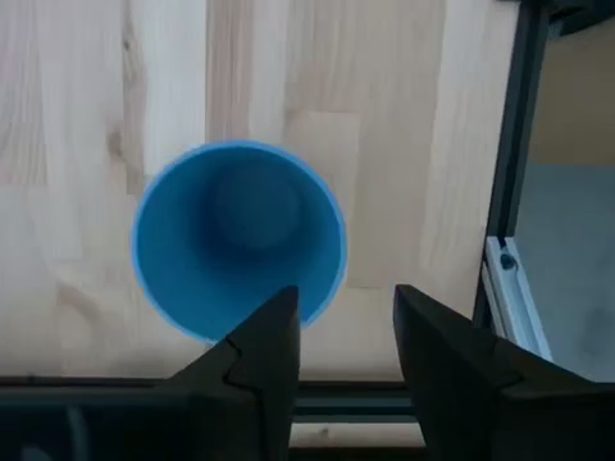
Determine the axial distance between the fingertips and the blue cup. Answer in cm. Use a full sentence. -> Ignoring sideways offset, the blue cup is ahead of the fingertips along the approach axis by 14.7 centimetres.
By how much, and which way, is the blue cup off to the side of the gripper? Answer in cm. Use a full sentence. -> The left-right offset of the blue cup with respect to the end effector is 5.6 centimetres left.
